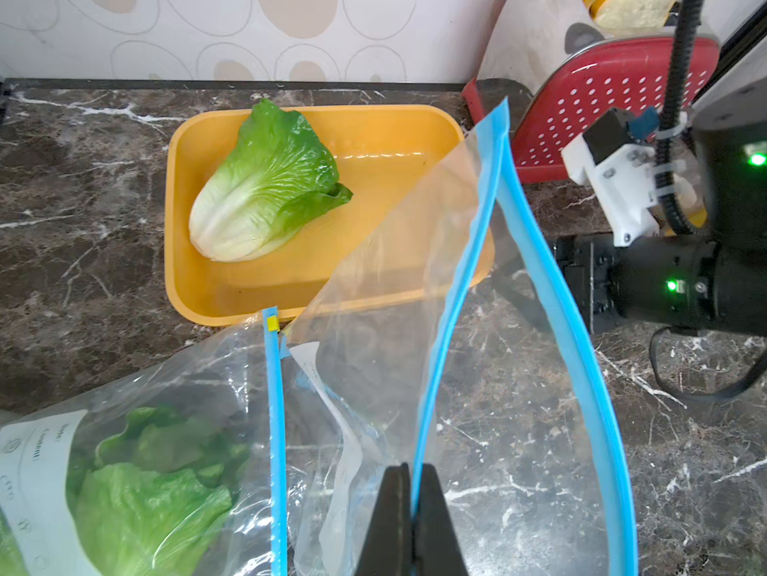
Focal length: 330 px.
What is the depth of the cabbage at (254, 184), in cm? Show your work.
True size ≈ 16.5 cm
Edges: (189, 227), (320, 141)
Apparent size = √((320 − 189)² + (227 − 141)²) = 157 px
Distance = focal length × true size / apparent size = 330 × 16.5 / 157 = 34.7 cm
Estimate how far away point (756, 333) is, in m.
0.182
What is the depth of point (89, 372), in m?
0.356
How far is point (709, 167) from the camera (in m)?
0.159
